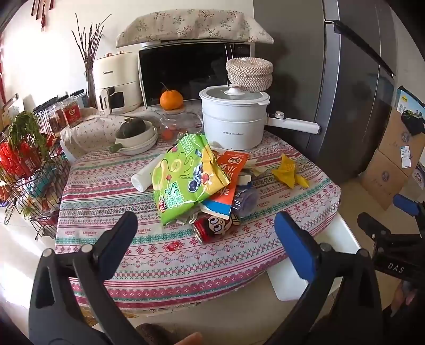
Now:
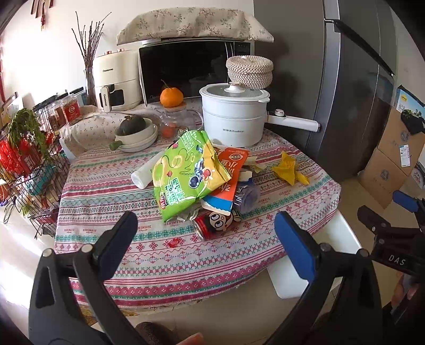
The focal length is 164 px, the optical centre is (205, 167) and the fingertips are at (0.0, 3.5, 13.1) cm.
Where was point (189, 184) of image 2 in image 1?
[188, 188]
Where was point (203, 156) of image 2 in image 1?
[202, 161]
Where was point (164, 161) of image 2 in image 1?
[163, 164]
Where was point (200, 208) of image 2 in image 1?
[199, 212]
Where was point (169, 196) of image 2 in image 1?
[168, 200]
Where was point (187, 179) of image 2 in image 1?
[186, 183]
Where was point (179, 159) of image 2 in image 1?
[179, 162]
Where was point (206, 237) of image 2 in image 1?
[205, 241]
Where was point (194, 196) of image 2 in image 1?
[193, 200]
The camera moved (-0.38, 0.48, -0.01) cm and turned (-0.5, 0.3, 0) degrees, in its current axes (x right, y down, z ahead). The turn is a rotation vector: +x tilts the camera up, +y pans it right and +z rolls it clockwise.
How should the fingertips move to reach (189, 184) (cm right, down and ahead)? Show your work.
Match in image 1: (188, 188)
Lens distortion: small
With the camera's turn undone = (188, 188) rotated by (0.5, -0.3, 0) degrees = (187, 187)
Parallax in y = 187 − 184 = 3 px, too small to triangulate
Depth ≈ 28.9 cm
Right of the camera = (x − centre x) × depth ÷ focal length = (189 − 205) × 28.9 ÷ 164 = -2.8 cm
Down from the camera = (y − centre y) × depth ÷ focal length = (184 − 167) × 28.9 ÷ 164 = 3.0 cm
From the fingertips = (right, down, depth) − fingertips = (-2.8, 3.0, 28.9) − (0.0, 3.5, 13.1) = (-2.8, -0.5, 15.8) cm
Would closing now pinch that exact spot? no
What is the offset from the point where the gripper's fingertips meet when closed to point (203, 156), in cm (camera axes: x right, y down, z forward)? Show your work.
Match in image 1: (202, 161)
Lens distortion: small
With the camera's turn undone = (202, 161) rotated by (0.5, -0.3, 0) degrees = (201, 160)
Parallax in y = 160 − 156 = 4 px, too small to triangulate
Depth ≈ 28.2 cm
Right of the camera = (x − centre x) × depth ÷ focal length = (203 − 205) × 28.2 ÷ 164 = -0.3 cm
Down from the camera = (y − centre y) × depth ÷ focal length = (156 − 167) × 28.2 ÷ 164 = -1.9 cm
From the fingertips = (right, down, depth) − fingertips = (-0.3, -1.9, 28.2) − (0.0, 3.5, 13.1) = (-0.3, -5.4, 15.1) cm
Would closing now pinch that exact spot? no
